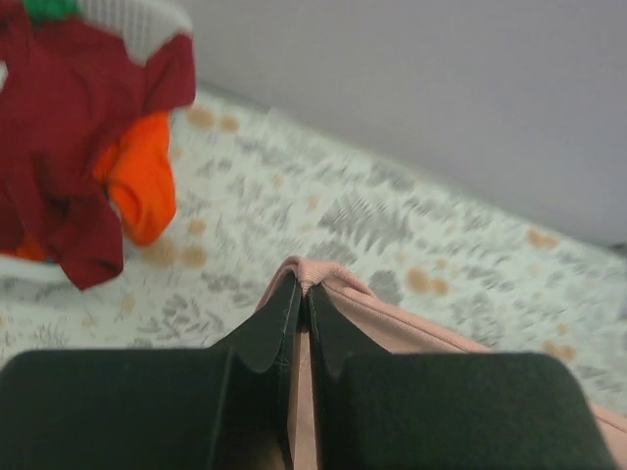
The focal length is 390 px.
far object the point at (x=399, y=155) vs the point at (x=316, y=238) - The point at (x=399, y=155).
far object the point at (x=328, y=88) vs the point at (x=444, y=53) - The point at (x=328, y=88).
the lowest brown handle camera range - Lowest brown handle not found.
